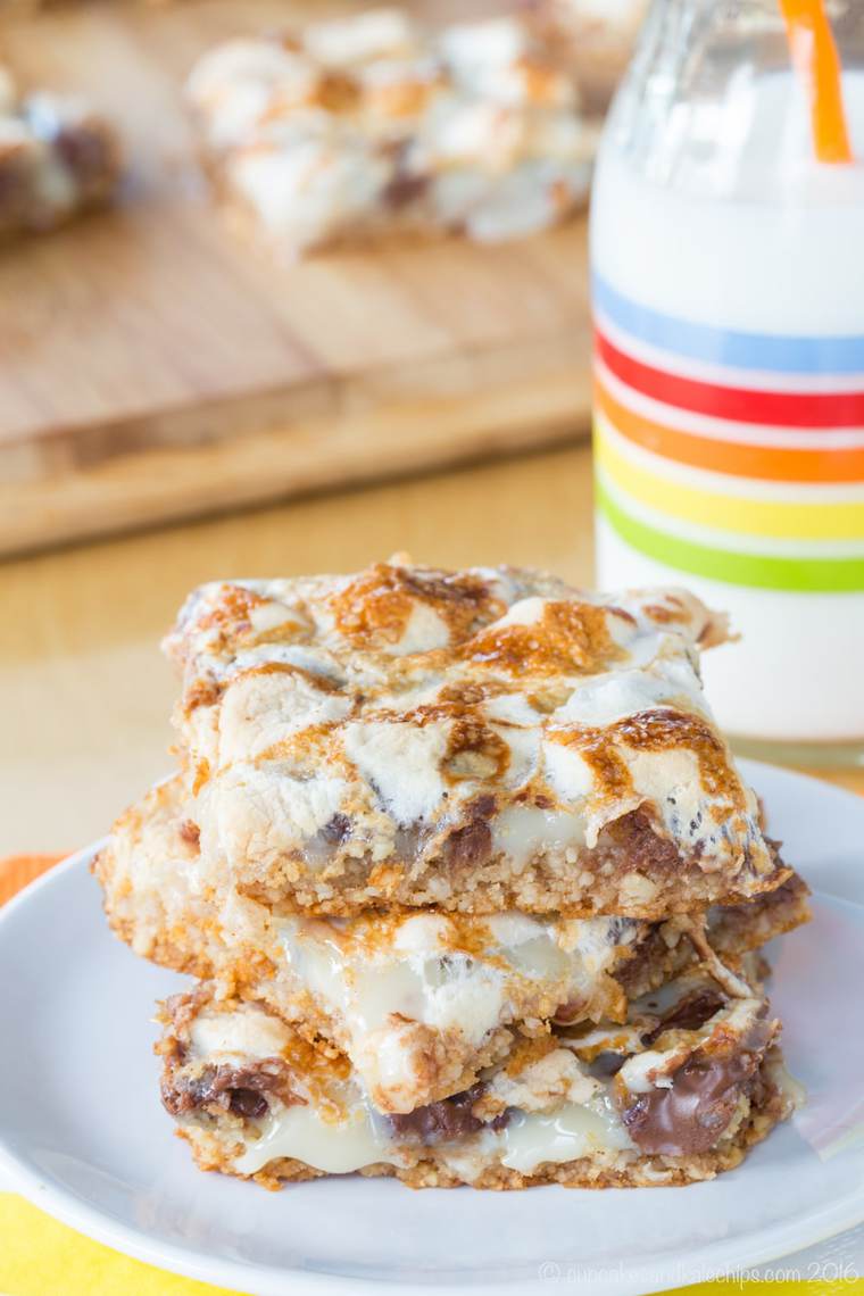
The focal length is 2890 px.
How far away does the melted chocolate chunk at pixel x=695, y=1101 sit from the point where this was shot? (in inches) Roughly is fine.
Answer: ~12 inches.
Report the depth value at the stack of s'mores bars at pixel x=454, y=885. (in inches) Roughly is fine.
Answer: ~12 inches.
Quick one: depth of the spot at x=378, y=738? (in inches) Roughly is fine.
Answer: ~12 inches.
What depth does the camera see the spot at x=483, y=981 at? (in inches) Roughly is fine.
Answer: ~12 inches.
